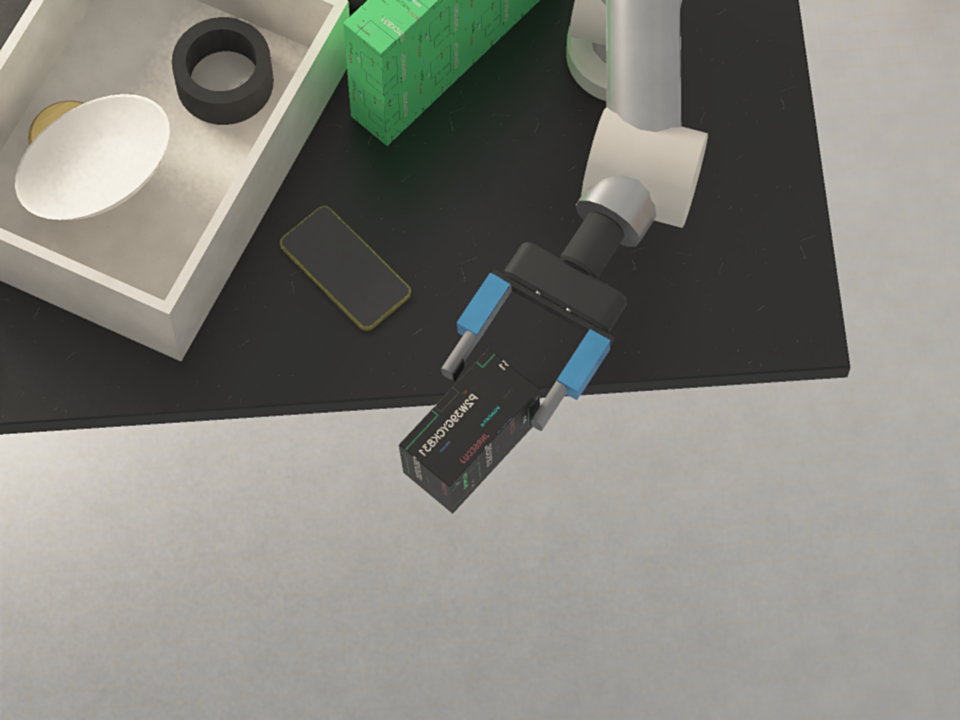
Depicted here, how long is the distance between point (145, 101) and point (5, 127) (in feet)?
0.545

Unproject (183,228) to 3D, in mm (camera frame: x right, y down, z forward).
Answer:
(-315, -140, 2806)

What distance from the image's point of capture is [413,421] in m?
3.627

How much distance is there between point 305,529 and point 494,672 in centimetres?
32.3

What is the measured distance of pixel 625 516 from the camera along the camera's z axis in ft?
11.726

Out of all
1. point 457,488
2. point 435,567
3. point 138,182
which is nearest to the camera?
point 457,488

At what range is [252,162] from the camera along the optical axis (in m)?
2.706

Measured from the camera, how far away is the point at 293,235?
2798 millimetres

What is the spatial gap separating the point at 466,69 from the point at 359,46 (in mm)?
218

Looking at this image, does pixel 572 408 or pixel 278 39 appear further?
pixel 572 408

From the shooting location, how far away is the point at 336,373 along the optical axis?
274.5cm

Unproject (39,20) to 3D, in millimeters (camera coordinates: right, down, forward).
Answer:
(-465, -359, 2793)

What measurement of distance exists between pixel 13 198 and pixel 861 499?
132.1 cm

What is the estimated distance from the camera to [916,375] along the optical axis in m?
3.657

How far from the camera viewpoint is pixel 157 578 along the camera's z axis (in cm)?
353.7

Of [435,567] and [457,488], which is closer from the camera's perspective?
[457,488]

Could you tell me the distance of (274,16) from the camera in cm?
286.5
